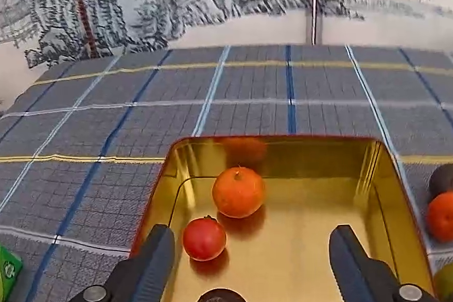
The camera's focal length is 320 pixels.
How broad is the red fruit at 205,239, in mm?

Just about 31 millimetres.

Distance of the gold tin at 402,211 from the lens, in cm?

Looks like 20.0 centimetres.

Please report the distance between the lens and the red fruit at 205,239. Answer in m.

Depth: 0.207 metres.

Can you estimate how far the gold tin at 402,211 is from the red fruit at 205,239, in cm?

13.7 centimetres

